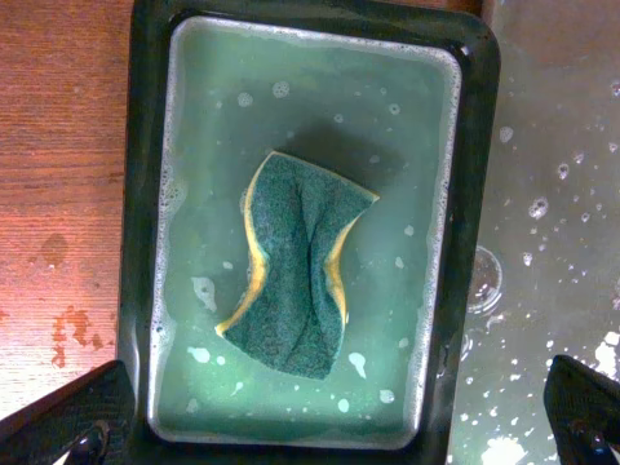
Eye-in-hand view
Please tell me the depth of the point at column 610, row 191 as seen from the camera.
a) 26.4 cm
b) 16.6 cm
a)
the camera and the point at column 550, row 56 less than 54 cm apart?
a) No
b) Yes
b)
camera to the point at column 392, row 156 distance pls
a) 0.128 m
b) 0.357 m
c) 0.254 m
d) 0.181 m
c)
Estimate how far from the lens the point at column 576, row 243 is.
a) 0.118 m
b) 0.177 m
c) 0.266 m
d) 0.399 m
c)
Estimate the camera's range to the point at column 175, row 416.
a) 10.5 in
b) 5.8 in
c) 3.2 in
a)
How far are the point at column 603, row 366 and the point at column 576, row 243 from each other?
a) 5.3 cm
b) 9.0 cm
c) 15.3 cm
b)
